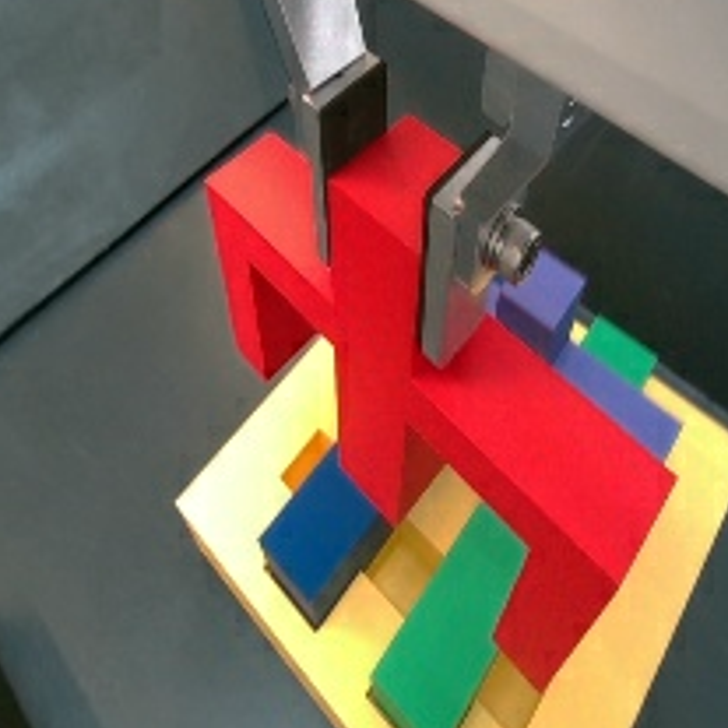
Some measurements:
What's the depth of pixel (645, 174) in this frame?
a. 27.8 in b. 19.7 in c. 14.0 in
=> c.
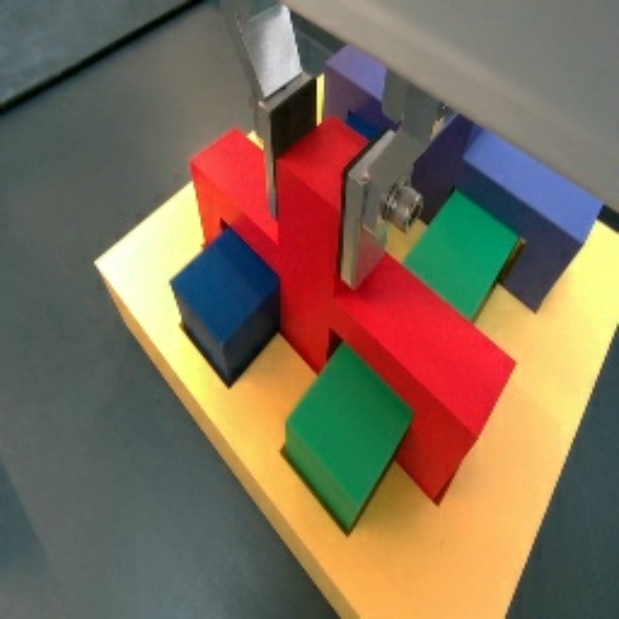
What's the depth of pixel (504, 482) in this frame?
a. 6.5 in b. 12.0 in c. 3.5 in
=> a.
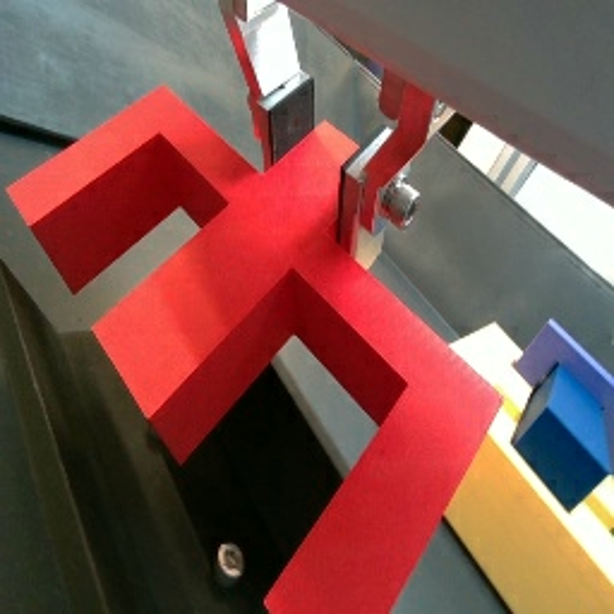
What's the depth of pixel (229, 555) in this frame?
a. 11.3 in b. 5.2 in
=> b.
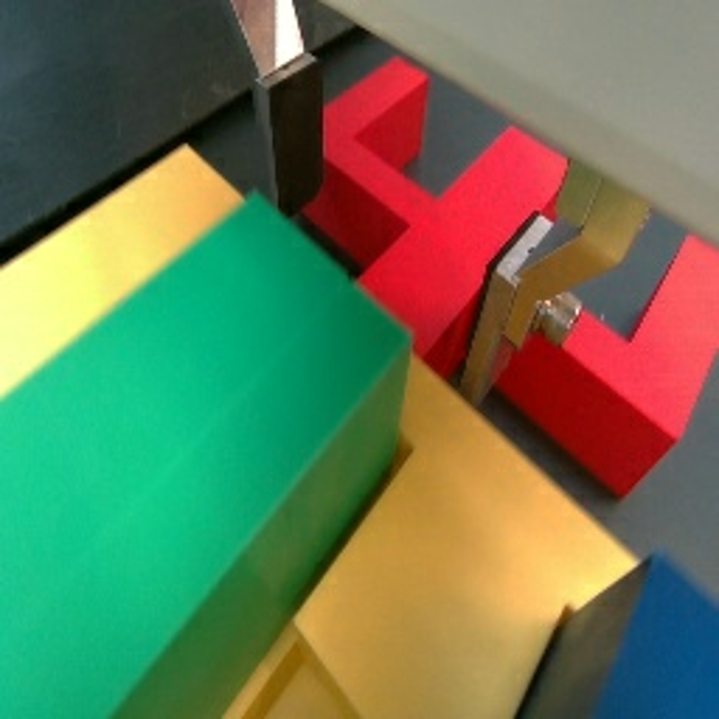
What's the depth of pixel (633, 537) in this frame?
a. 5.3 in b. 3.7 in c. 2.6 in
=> a.
